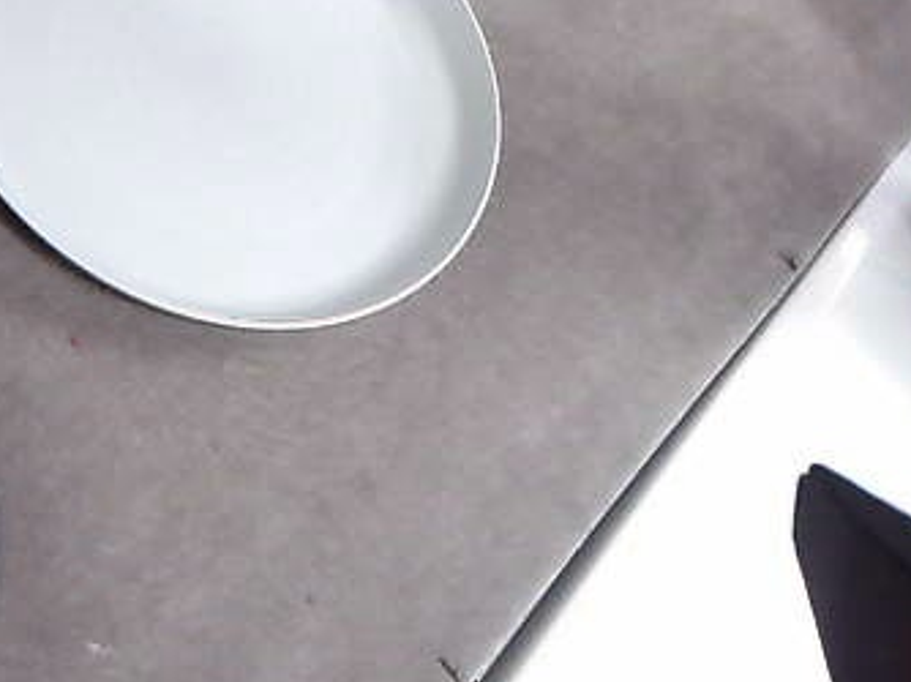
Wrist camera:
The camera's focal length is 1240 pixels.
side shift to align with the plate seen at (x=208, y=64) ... Left 0.063 m.
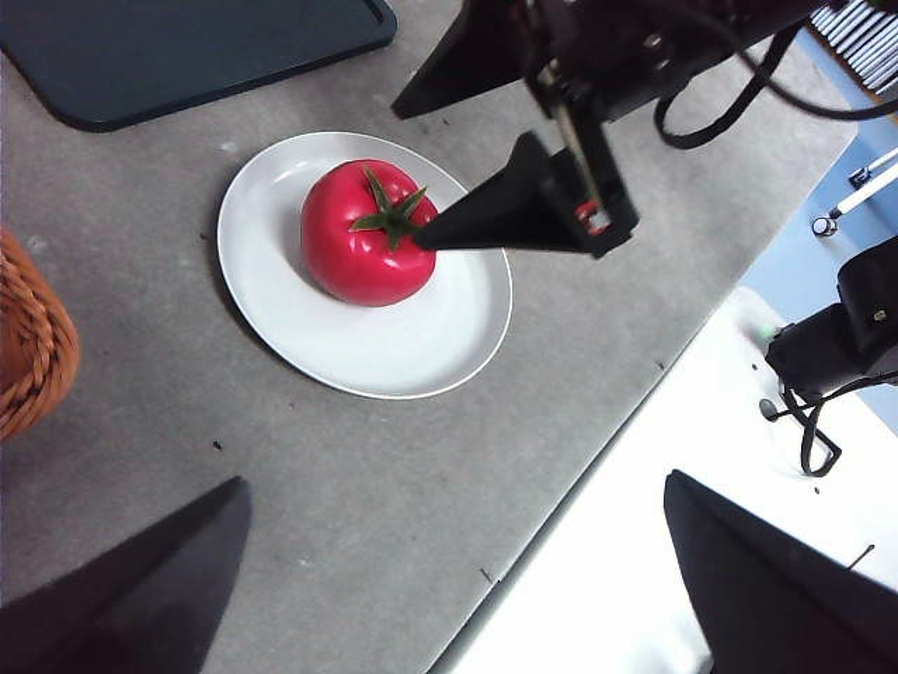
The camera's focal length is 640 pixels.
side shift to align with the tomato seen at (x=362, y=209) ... Left 0.055 m.
